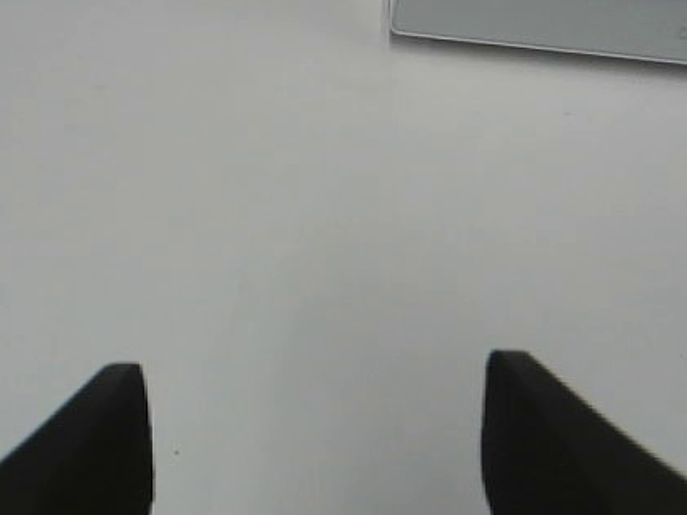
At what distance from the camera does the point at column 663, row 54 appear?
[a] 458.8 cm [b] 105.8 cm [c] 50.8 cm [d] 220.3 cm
[c]
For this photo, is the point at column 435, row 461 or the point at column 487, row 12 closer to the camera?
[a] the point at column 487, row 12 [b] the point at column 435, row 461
[b]
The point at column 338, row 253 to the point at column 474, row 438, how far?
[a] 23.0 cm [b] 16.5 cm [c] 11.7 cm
[c]
